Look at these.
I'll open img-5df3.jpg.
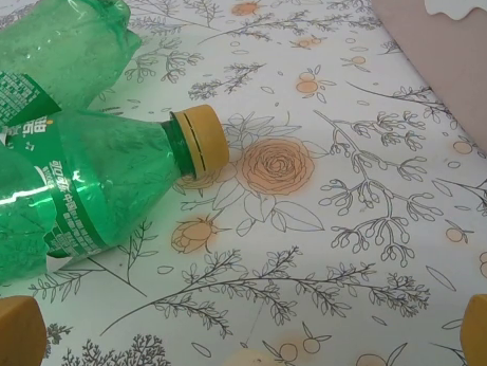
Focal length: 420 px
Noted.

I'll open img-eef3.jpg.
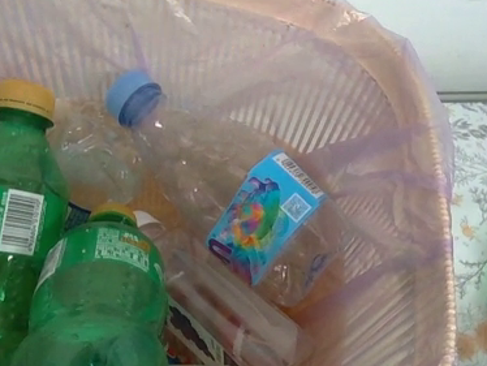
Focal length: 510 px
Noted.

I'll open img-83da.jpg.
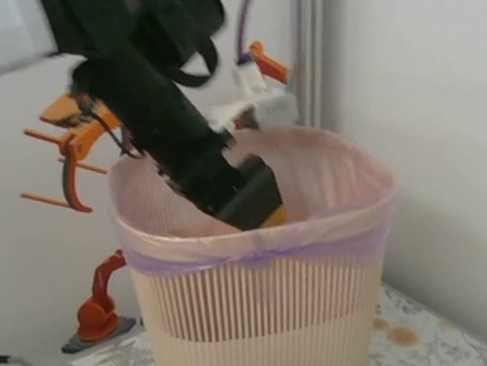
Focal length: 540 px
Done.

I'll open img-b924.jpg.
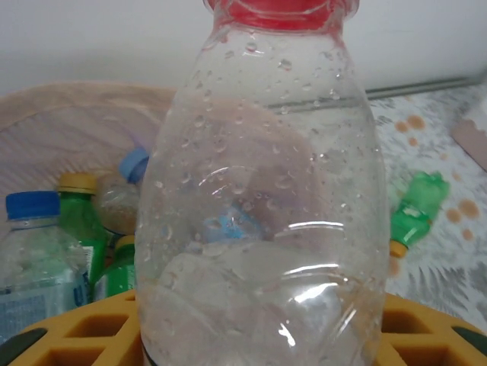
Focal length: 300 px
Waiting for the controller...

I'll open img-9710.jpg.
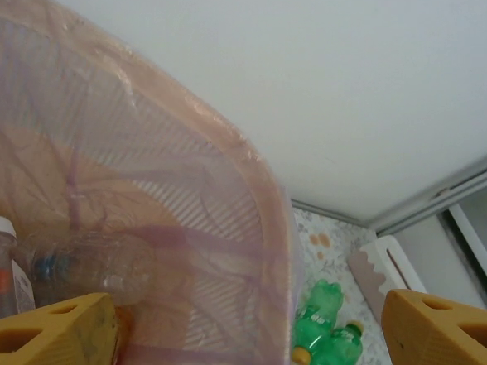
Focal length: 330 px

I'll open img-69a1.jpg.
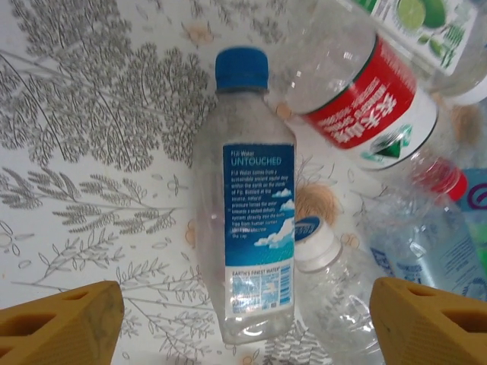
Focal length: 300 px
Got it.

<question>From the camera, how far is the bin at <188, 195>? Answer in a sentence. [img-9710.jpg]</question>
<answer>The bin at <188, 195> appears at a camera distance of 0.244 metres.</answer>
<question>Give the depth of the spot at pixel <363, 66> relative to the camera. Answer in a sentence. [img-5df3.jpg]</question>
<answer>Relative to the camera, the spot at pixel <363, 66> sits at a depth of 0.260 metres.</answer>
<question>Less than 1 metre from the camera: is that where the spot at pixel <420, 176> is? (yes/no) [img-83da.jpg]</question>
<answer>Yes.</answer>
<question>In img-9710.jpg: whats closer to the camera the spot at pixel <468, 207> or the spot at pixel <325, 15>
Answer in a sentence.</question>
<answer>Between the spot at pixel <468, 207> and the spot at pixel <325, 15>, the one more in the foreground is the spot at pixel <325, 15>.</answer>
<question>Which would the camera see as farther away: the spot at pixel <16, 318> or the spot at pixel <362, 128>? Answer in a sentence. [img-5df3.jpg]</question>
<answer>Of the spot at pixel <16, 318> and the spot at pixel <362, 128>, the one with the larger depth is the spot at pixel <362, 128>.</answer>
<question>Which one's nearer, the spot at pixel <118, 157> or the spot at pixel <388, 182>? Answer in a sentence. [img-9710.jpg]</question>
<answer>Weighing the spot at pixel <118, 157> against the spot at pixel <388, 182> for camera distance, the nearer is the spot at pixel <118, 157>.</answer>
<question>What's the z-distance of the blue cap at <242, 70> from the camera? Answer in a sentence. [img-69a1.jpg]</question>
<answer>The blue cap at <242, 70> has a depth from the camera of 0.161 metres.</answer>
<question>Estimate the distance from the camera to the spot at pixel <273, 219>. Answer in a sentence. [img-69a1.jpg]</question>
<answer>In camera coordinates, the spot at pixel <273, 219> has a depth of 0.152 metres.</answer>
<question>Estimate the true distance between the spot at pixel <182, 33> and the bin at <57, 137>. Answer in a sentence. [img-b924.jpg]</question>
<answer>From the spot at pixel <182, 33> to the bin at <57, 137> it is 0.288 metres.</answer>
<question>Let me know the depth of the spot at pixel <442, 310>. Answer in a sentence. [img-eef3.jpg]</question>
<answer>The distance from the camera to the spot at pixel <442, 310> is 0.180 metres.</answer>
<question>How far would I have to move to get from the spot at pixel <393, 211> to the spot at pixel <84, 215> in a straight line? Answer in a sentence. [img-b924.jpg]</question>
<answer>Taking depth into account, the spot at pixel <393, 211> and the spot at pixel <84, 215> are 0.484 metres apart.</answer>
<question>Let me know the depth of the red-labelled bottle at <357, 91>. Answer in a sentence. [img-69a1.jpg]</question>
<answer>In camera coordinates, the red-labelled bottle at <357, 91> has a depth of 0.150 metres.</answer>
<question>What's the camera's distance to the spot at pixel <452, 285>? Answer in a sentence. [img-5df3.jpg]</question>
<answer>Along the camera's viewing axis, the spot at pixel <452, 285> is 0.168 metres out.</answer>
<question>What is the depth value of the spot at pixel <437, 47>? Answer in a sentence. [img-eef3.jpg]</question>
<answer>The z-distance from the camera to the spot at pixel <437, 47> is 0.696 metres.</answer>
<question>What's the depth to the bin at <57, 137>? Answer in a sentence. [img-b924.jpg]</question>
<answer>Seen from the camera, the bin at <57, 137> lies at a depth of 0.240 metres.</answer>
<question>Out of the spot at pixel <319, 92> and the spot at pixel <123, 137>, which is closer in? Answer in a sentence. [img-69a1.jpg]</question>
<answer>Between the spot at pixel <319, 92> and the spot at pixel <123, 137>, the one that comes first in depth is the spot at pixel <319, 92>.</answer>
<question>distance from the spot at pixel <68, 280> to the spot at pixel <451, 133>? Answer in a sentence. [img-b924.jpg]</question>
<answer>The real-world distance between the spot at pixel <68, 280> and the spot at pixel <451, 133> is approximately 0.734 metres.</answer>
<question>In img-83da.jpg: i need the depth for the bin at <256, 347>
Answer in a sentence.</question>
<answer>The bin at <256, 347> has a depth from the camera of 0.453 metres.</answer>
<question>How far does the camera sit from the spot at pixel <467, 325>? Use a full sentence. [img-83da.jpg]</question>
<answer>The distance between the camera and the spot at pixel <467, 325> comes out to 0.800 metres.</answer>
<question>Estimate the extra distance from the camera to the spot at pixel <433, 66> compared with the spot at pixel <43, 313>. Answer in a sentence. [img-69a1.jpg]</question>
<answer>From the camera, the spot at pixel <433, 66> is more distant than the spot at pixel <43, 313> by 0.128 metres.</answer>
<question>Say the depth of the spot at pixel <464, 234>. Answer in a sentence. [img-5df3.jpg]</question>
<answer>The spot at pixel <464, 234> lies at roughly 0.181 metres from the camera.</answer>
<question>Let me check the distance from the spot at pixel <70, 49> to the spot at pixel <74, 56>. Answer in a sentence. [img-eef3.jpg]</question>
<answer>The direct distance between the spot at pixel <70, 49> and the spot at pixel <74, 56> works out to 0.004 metres.</answer>
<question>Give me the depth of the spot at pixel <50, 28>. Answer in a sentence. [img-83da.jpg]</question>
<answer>The spot at pixel <50, 28> lies at roughly 0.365 metres from the camera.</answer>
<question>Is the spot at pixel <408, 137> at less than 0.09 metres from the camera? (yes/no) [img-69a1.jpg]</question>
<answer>No.</answer>
